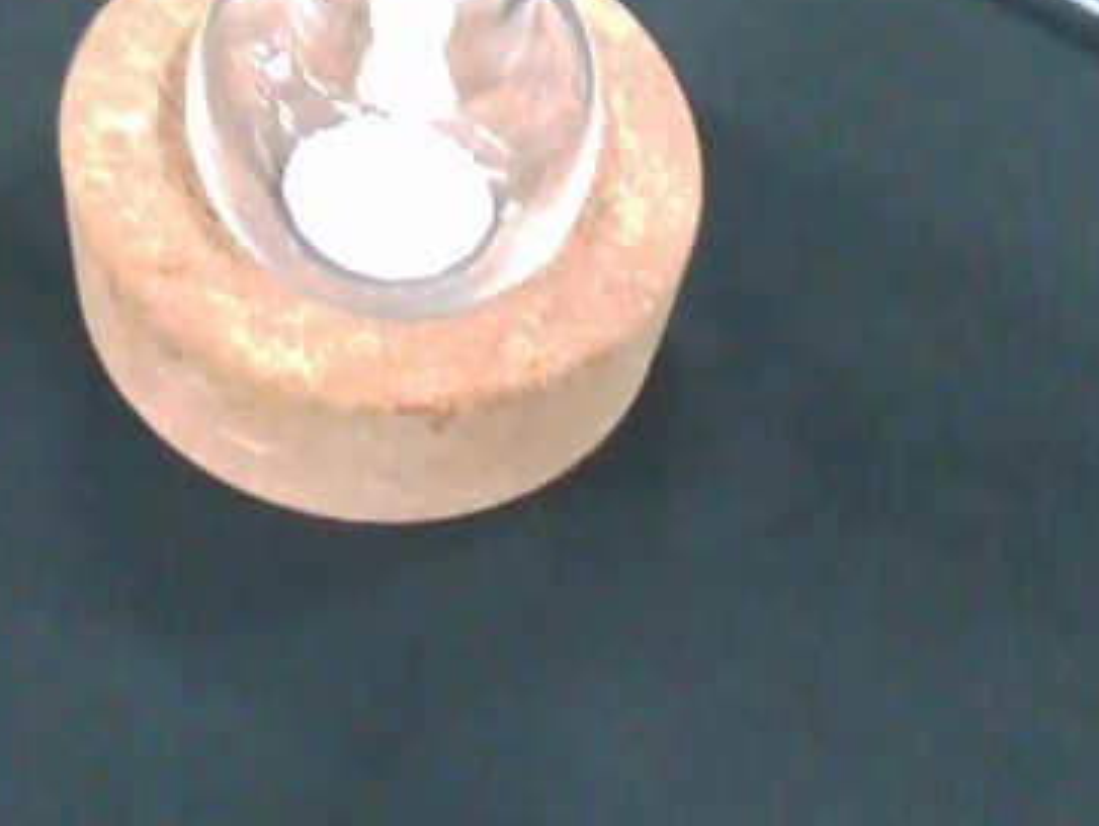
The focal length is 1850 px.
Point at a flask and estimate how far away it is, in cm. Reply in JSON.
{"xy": [390, 80], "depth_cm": 20.6}
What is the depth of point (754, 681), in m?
0.24
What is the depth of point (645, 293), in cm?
22.5
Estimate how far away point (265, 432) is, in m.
0.22
